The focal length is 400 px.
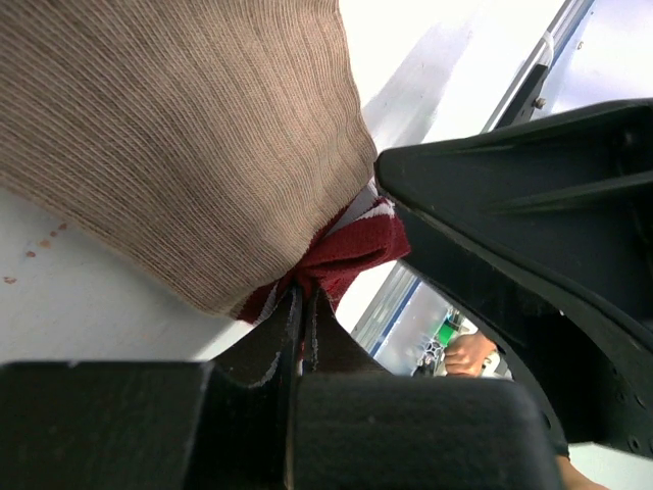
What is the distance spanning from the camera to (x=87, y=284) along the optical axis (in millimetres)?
83

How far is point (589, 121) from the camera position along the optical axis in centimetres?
11.9

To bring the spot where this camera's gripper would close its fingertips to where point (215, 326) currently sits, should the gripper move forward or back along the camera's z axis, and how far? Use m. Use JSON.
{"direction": "back", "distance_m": 0.019}

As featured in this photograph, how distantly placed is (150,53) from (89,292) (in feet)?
0.17

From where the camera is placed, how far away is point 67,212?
0.224 feet

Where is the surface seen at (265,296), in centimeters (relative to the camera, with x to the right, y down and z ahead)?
(-1.9, 1.6, 12.9)

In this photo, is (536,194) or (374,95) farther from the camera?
(374,95)

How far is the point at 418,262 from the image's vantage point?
16.7cm

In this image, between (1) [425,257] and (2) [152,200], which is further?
(1) [425,257]

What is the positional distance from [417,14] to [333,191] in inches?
2.83

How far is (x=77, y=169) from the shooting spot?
0.215ft

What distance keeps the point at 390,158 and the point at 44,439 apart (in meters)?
0.12

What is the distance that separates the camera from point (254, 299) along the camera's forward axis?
0.12m

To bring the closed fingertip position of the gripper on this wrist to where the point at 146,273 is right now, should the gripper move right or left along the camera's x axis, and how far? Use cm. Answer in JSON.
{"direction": "left", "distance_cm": 3.4}

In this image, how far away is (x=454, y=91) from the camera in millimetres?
215

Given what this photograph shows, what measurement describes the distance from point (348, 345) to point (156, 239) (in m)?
0.05

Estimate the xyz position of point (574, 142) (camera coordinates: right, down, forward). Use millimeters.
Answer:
(80, -34, 126)

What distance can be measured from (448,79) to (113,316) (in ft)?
0.60

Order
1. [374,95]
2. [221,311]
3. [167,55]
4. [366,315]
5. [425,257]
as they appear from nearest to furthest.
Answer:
[167,55] → [221,311] → [374,95] → [425,257] → [366,315]

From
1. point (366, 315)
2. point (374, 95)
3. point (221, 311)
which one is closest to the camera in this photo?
point (221, 311)

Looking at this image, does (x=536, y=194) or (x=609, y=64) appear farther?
(x=609, y=64)

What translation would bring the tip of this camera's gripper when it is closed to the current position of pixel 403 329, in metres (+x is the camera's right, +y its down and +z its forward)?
(0.086, 0.065, 0.258)

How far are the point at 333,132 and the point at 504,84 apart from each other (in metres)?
0.24

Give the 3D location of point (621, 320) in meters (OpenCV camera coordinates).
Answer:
(0.077, 0.019, 0.102)

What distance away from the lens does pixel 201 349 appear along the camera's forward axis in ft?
0.43

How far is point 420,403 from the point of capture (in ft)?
0.10

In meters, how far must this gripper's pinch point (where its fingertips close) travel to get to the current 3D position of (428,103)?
0.11
